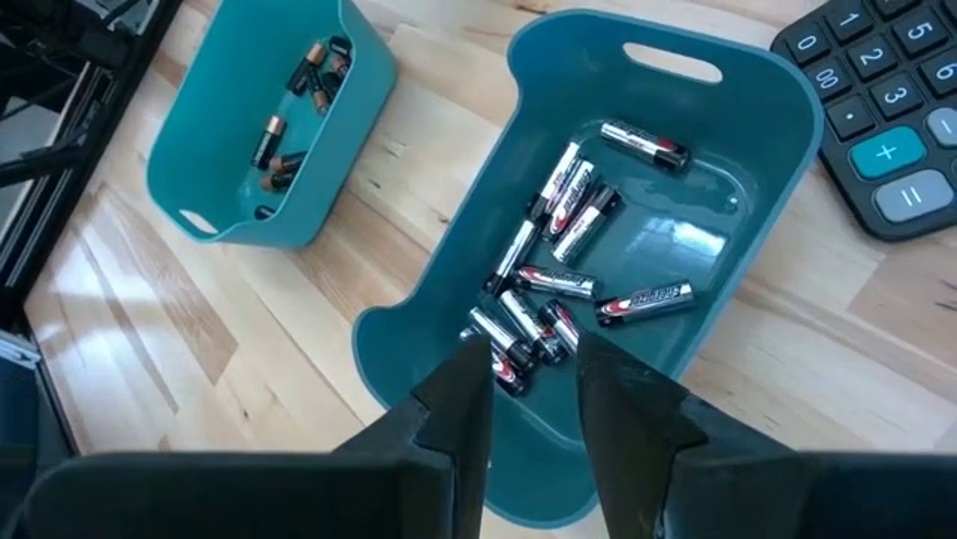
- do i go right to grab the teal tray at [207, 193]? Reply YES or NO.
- NO
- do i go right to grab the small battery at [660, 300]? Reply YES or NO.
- YES
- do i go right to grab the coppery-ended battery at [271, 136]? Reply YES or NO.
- NO
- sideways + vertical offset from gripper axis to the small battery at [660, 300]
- right 7.5 cm; down 3.9 cm
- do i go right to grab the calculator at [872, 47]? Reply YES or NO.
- YES
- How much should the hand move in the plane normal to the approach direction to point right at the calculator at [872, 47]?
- right 15.7 cm; up 7.6 cm
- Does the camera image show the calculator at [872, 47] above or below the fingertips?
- above
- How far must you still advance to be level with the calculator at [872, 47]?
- 13.7 cm
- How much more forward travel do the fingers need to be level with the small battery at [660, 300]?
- 12.6 cm
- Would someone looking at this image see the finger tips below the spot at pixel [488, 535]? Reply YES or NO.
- NO
